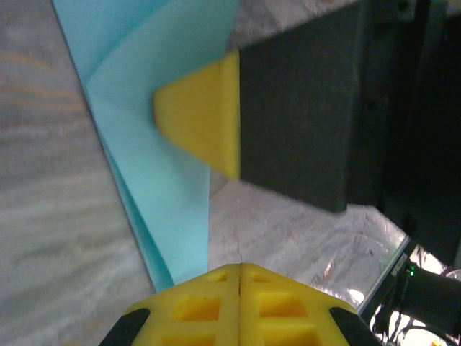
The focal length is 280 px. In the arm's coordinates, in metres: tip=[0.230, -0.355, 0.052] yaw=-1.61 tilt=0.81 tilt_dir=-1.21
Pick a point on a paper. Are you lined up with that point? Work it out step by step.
Paper: at (130, 47)
Spot straight below the gripper: (176, 246)
Gap right in the image: about -0.017 m
Gap up in the image: about 0.076 m
Image right, in the arm's axes = (cos(yaw), sin(yaw)) = (cos(-1.61), sin(-1.61)) = (-0.039, -0.999)
Image up, in the arm's axes = (-sin(yaw), cos(yaw)) = (0.999, -0.039)
Move = gap right * image right + gap up * image up = -0.017 * (-0.039, -0.999) + 0.076 * (0.999, -0.039) = (0.077, 0.014) m
Target = tip + move = (0.230, -0.355) + (0.077, 0.014) = (0.307, -0.341) m
Length of the move = sqrt(0.077^2 + 0.014^2) = 0.078 m
Lined up (within 0.02 m)? 0.078 >= 0.02, so no
